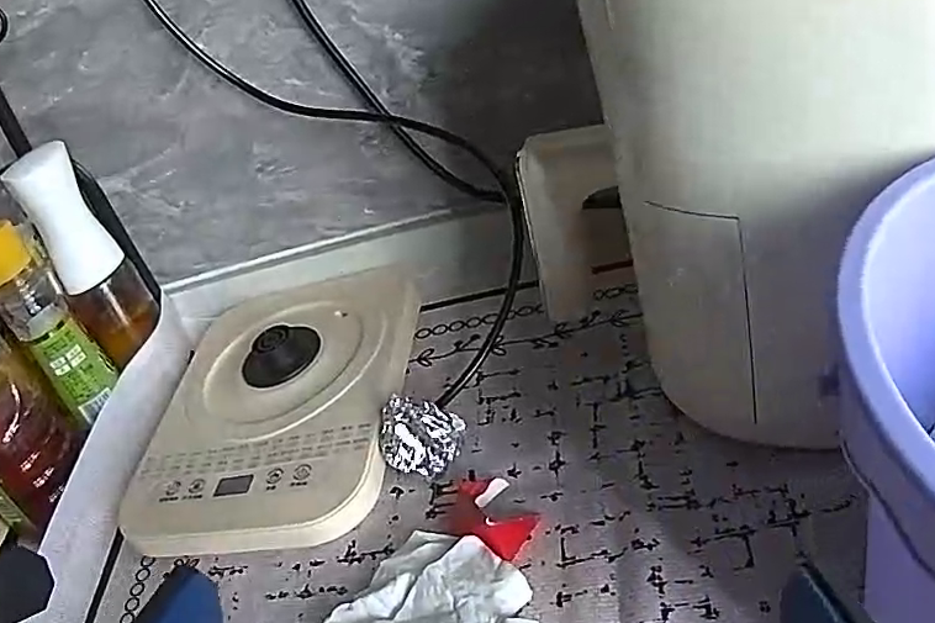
After applying np.flipud to the image, which would appear lower, the cream air fryer or the crumpled white tissue? -> the cream air fryer
Relative to the cream air fryer, is the camera's pointing error a leftward one? -> yes
If you cropped inward from the left edge of this photo, which would be cut off first, the cream air fryer or the foil ball? -> the foil ball
For the slowest grab of the cream induction plate near 274,424, should the gripper parked at the right or left edge of the picture be used? -> right
